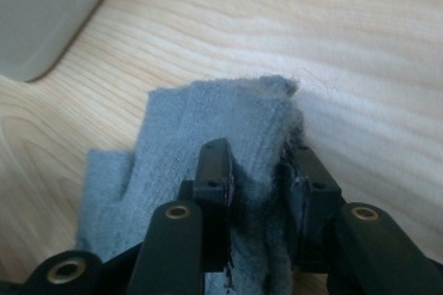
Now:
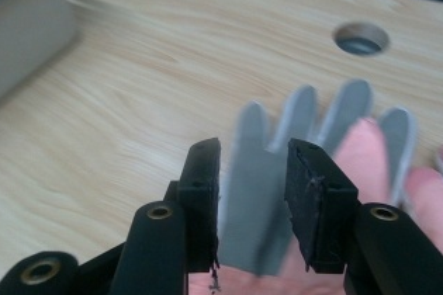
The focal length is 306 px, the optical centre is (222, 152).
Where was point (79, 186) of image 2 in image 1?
[278, 2]
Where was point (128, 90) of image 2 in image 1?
out of view
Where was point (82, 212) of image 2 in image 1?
[294, 33]
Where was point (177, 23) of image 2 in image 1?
out of view
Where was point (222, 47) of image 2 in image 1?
out of view
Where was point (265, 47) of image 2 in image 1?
out of view
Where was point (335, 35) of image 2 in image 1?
out of view
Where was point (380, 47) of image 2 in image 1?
out of view
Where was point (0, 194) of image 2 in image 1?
[174, 35]
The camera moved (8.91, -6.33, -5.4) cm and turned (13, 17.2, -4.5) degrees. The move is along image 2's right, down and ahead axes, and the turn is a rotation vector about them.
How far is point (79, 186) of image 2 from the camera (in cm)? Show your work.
Match in image 1: (278, 2)
Lens distortion: small
Corrected for the turn = (278, 2) rotated by (-13, -17.2, 4.5) degrees = (192, 83)
Shift in x = 192 − 79 = 113 px
Pixels from centre = 192 − 222 = -30 px
Depth = (focal length × move right − pixels from centre × move ahead) ÷ shift = (306 × 8.91 − (-30) × (-5.4)) ÷ 113 = (2726.46 − 162) ÷ 113 = 2564.46 ÷ 113 = 22.7 cm
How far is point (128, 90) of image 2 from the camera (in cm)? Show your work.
Match in image 1: out of view, so can't triangulate
Depth by eye ≈ 27.3 cm
